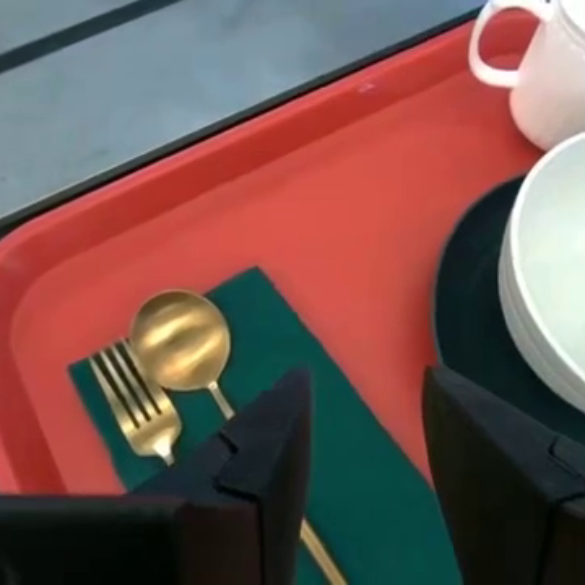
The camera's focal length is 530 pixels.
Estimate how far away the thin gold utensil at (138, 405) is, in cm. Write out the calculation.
Actual size ~ 2.7 cm
Opposite edges: (115, 417), (165, 392)
Size in pixels = sqrt((165 - 115)**2 + (417 - 392)**2) = 56 px
Distance from the camera = focal length * actual size / size in pixels = 530 * 2.7 / 56 = 25.6 cm
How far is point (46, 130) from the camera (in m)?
1.502
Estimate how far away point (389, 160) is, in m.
0.347
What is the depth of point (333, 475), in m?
0.262
